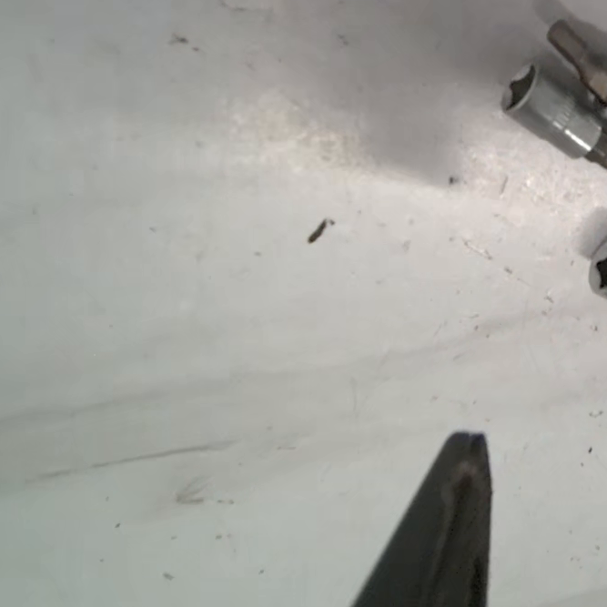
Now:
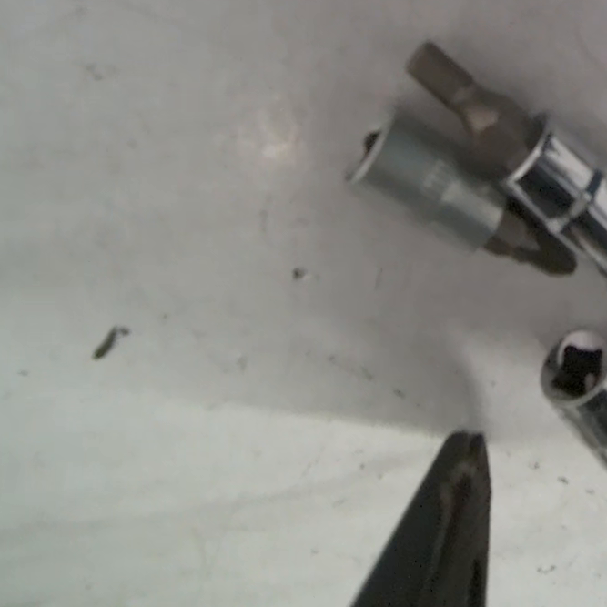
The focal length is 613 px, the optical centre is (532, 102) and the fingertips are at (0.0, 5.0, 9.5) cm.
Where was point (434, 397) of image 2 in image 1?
[531, 273]
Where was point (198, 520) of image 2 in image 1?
[356, 371]
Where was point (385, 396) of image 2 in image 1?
[498, 272]
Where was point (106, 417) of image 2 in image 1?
[307, 288]
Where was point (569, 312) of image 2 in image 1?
out of view
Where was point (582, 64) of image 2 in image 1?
out of view
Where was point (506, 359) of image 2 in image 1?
[583, 244]
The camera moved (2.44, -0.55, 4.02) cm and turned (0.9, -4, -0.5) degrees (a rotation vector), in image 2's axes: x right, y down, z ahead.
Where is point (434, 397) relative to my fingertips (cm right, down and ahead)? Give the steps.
In image 1: (531, 273)
Lens distortion: small
Without the rotation = (531, 273) rotated by (-0.9, 4, 0.5) degrees = (572, 284)
Shift in x = 572 - 434 = 138 px
Pixels from centre = 572 - 532 = 40 px
Depth = (focal length × move right - pixels from centre × move ahead) / shift = (613 × 2.44 - 40 × 4.02) / 138 = (1495.72 - 160.8) / 138 = 1334.92 / 138 = 9.7 cm
Right of the camera ≈ -1.6 cm
Down from the camera ≈ 4.4 cm
From the fingertips = (right, down, depth) - fingertips = (-1.6, 4.4, 9.7) - (0.0, 5.0, 9.5) = (-1.6, -0.6, 0.2) cm
Between the fingers? yes
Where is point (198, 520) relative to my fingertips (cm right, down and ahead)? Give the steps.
In image 1: (356, 371)
Lens distortion: small
Without the rotation = (356, 371) rotated by (-0.9, 4, 0.5) degrees = (398, 376)
Shift in x = 398 - 198 = 200 px
Pixels from centre = 398 - 532 = -134 px
Depth = (focal length × move right - pixels from centre × move ahead) / shift = (613 × 2.44 - (-134) × 4.02) / 200 = (1495.72 - (-538.68)) / 200 = 2034.4 / 200 = 10.2 cm
Right of the camera ≈ -5.6 cm
Down from the camera ≈ 6.5 cm
From the fingertips = (right, down, depth) - fingertips = (-5.6, 6.5, 10.2) - (0.0, 5.0, 9.5) = (-5.6, 1.5, 0.7) cm
Between the fingers? no
